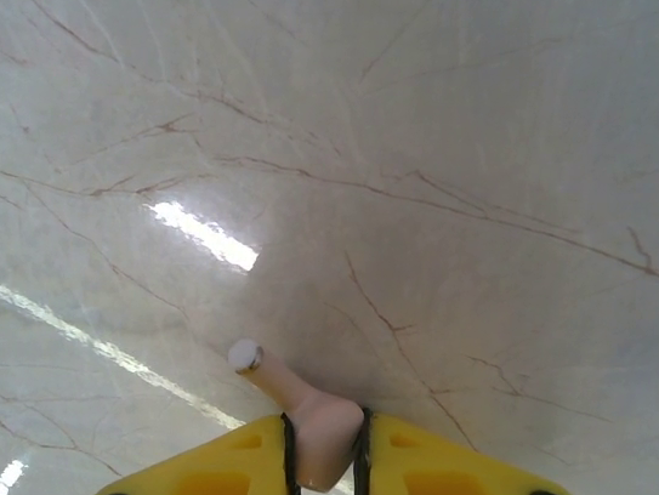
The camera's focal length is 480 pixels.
I need the depth offset of the point at (237, 398) relative to the point at (563, 37), please. Report lengths in millimeters. -> That's about 30 millimeters.
Quick one: depth of the point at (575, 483), in millimeters? -> It's 89 millimeters away.
Depth of the point at (74, 347) from the viewer, in millimeters? -> 94 millimeters.
What's the distance to the point at (268, 328) from the camera position, in millimeters? -> Roughly 86 millimeters from the viewpoint.
quick q: the point at (43, 402) under 60 millimeters from the cam? True or false? -> False
The point at (614, 348) is how far from the camera, in millimeters? -> The point at (614, 348) sits about 77 millimeters away.
So how far is the point at (74, 347) from the point at (563, 37), in millimeters? -> Around 100 millimeters, point to point.
